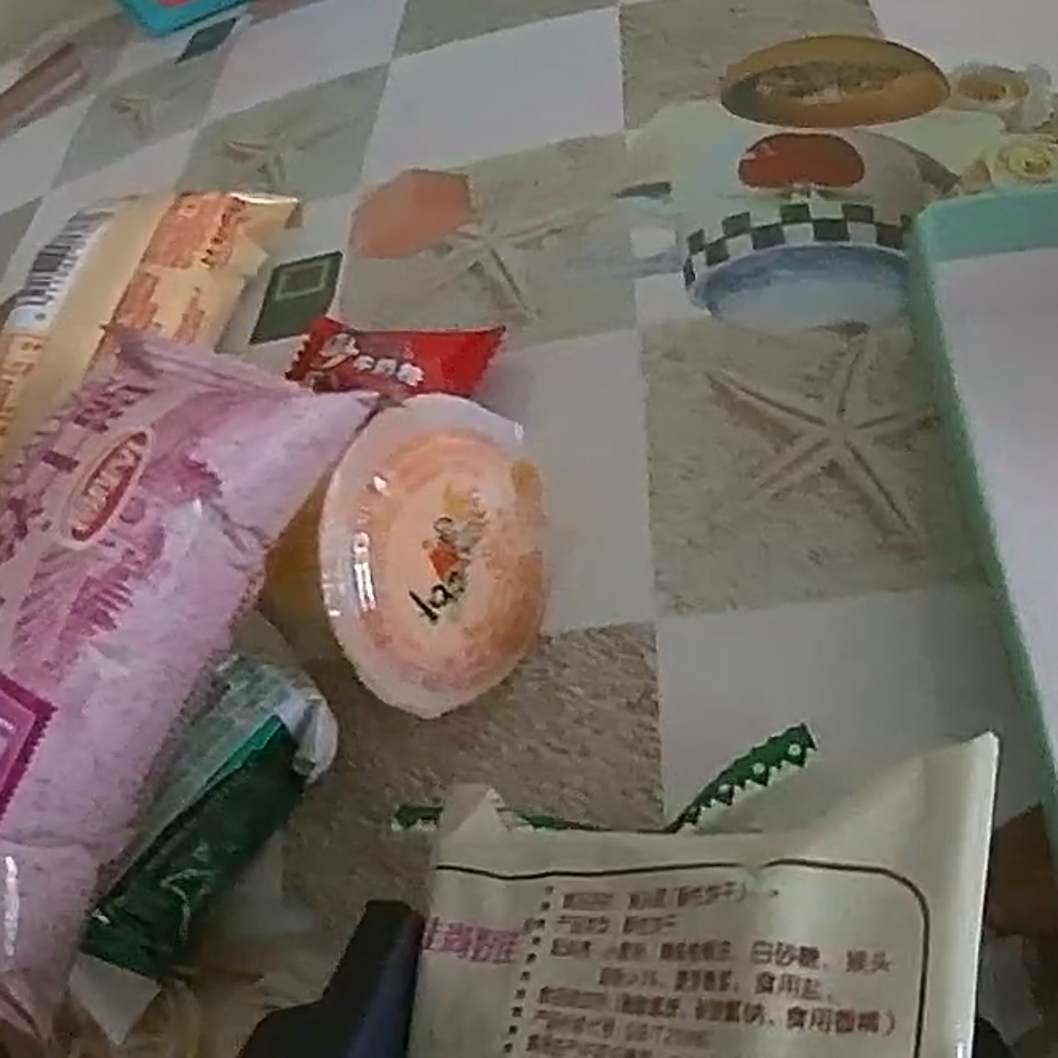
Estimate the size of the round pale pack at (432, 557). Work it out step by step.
Real span ≈ 4.7 cm
Endpoints: (425, 397), (440, 713)
Span in pixels = √((440 - 425)² + (713 - 397)²) = 316 px
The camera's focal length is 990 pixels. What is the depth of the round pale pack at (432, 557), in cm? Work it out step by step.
Depth = focal length × real span / span in pixels = 990 × 4.7 / 316 = 14.7 cm
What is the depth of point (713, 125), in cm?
19.7
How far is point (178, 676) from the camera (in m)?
0.12
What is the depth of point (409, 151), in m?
0.21
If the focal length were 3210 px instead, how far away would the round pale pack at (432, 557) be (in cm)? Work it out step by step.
Depth = focal length × real span / span in pixels = 3210 × 4.7 / 316 = 47.7 cm
